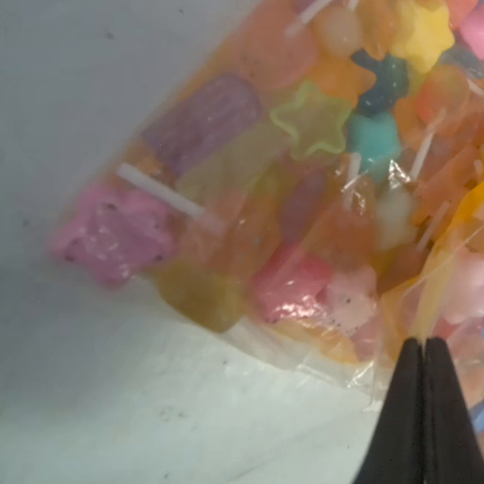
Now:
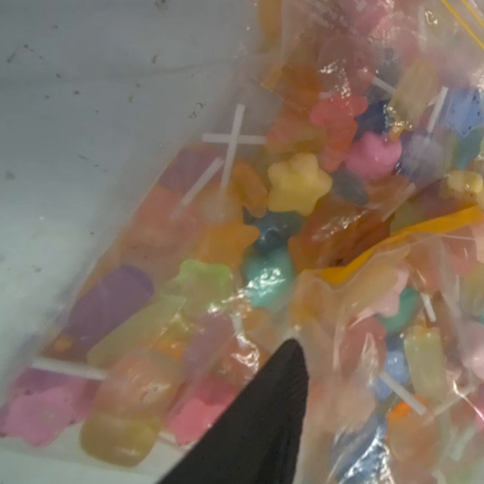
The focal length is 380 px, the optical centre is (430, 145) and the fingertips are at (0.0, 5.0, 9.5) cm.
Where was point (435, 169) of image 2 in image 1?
out of view
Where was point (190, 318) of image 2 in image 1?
[297, 161]
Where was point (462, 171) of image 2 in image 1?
out of view
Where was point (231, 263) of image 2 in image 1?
[350, 102]
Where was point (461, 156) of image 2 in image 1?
out of view
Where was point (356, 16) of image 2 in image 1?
out of view
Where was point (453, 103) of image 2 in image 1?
out of view
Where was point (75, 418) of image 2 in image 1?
[161, 255]
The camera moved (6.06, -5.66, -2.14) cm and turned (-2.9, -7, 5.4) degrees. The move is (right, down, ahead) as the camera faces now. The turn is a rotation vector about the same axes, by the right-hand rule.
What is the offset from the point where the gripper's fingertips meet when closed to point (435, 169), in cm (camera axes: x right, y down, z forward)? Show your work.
In image 1: out of view, so can't triangulate
Depth ≈ 17.5 cm
Right of the camera = (x - centre x) × depth / focal length = (435 - 430) × 17.5 / 380 = 0.2 cm
Down from the camera = (y - centre y) × depth / focal length = (169 - 145) × 17.5 / 380 = 1.1 cm
From the fingertips = (right, down, depth) - fingertips = (0.2, 1.1, 17.5) - (0.0, 5.0, 9.5) = (0.2, -3.9, 8.0) cm
Between the fingers? no
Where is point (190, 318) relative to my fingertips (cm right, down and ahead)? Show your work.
In image 1: (297, 161)
Lens distortion: small
Corrected for the turn = (297, 161) rotated by (2.9, 7, -5.4) degrees = (348, 151)
Parallax in y = 151 - 318 = -167 px
Pixels from centre = 151 - 145 = 6 px
Depth = (focal length × move down - pixels from centre × move ahead) / parallax = (380 × (-5.66) - 6 × (-2.14)) / (-167) = (-2150.8 - (-12.84)) / (-167) = -2137.96 / (-167) = 12.8 cm
Right of the camera ≈ -8.1 cm
Down from the camera ≈ 5.4 cm
From the fingertips = (right, down, depth) - fingertips = (-8.1, 5.4, 12.8) - (0.0, 5.0, 9.5) = (-8.1, 0.4, 3.3) cm
Between the fingers? no
